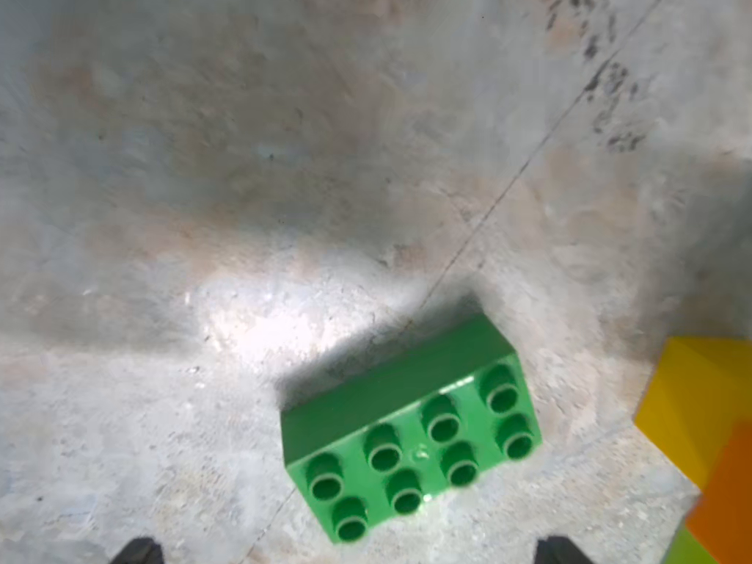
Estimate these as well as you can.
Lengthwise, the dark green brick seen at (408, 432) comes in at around 6 centimetres.
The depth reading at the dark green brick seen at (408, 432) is 12 centimetres.
